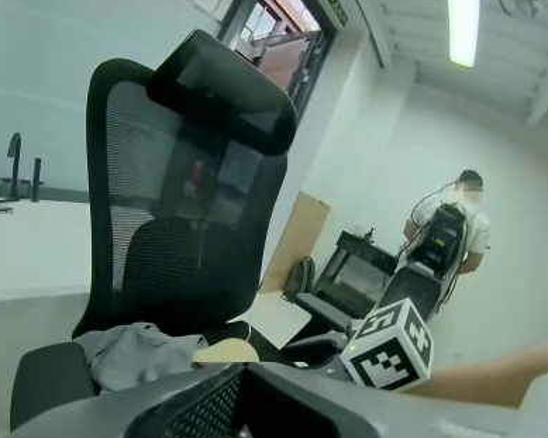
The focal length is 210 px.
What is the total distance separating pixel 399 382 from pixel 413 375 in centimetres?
1.5

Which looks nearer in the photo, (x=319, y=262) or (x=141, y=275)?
(x=141, y=275)

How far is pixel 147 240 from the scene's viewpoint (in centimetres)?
36.9

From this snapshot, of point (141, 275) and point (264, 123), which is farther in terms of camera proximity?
point (264, 123)

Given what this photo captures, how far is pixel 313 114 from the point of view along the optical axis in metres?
1.831

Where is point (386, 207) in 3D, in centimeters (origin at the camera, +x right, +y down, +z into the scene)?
(112.4, -14.1, 206.6)

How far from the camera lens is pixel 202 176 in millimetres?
464

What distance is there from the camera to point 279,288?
2107mm

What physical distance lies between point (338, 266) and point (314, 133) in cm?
127.8

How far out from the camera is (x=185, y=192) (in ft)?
1.426

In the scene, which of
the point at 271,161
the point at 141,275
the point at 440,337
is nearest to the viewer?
the point at 141,275

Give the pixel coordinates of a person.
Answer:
(478, 228)

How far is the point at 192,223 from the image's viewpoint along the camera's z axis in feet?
1.491

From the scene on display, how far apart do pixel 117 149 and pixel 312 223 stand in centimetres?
191.6

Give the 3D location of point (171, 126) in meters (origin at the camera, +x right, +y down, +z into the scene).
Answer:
(-0.196, -0.191, 0.388)

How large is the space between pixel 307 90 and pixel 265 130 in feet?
5.398

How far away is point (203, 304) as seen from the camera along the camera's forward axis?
495 millimetres

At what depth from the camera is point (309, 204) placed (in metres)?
1.963
